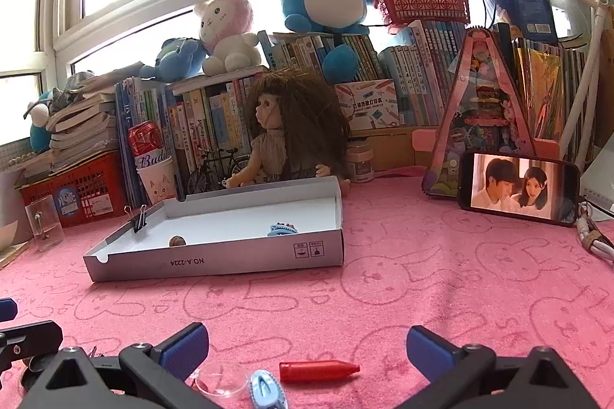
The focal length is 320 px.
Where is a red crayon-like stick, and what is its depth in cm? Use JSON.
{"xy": [318, 371], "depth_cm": 17.0}
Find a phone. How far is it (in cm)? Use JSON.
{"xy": [520, 189], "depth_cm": 33.4}
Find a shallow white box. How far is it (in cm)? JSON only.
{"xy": [245, 259], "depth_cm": 29.4}
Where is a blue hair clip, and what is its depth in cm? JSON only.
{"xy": [268, 390], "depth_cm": 15.6}
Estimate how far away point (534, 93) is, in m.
0.474
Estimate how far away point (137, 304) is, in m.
0.268
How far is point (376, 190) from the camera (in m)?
0.513
